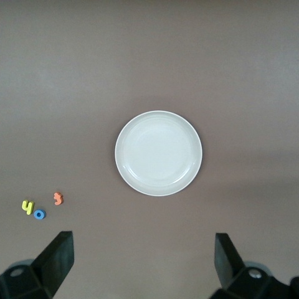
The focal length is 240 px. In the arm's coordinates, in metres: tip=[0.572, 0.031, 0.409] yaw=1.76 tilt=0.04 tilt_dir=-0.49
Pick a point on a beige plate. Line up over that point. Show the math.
Beige plate: pixel (159, 152)
Going straight down, the gripper lands at: (160, 150)
Gap right in the image ≈ -0.002 m
Gap up in the image ≈ -0.006 m
Image right, in the arm's axes = (cos(yaw), sin(yaw)) = (cos(1.76), sin(1.76)) = (-0.188, 0.982)
Image up, in the arm's axes = (-sin(yaw), cos(yaw)) = (-0.982, -0.188)
Move = gap right · image right + gap up · image up = -0.002 · (-0.188, 0.982) + (-0.006) · (-0.982, -0.188) = (0.006, -0.001) m
New position = tip + move = (0.572, 0.031) + (0.006, -0.001) = (0.578, 0.030) m
Length of the move = √(0.006² + (-0.001)²) = 0.006 m
Lined up to begin with (within 0.02 m)? 0.006 < 0.02, so yes
